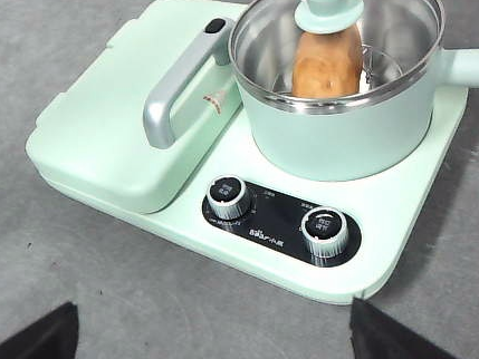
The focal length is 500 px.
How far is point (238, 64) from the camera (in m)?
0.398
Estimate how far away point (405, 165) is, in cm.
40.0
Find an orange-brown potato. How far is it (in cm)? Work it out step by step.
Position in the image: (328, 59)
Edge pixels: (295, 61), (362, 61)
Span in the image = 362 − 295 = 67 px
True span ≈ 5.1 cm
Depth = focal length × true span / span in the image = 500 × 5.1 / 67 = 38.1 cm
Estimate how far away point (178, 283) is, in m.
0.454
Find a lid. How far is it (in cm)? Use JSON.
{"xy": [89, 148], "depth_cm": 45.8}
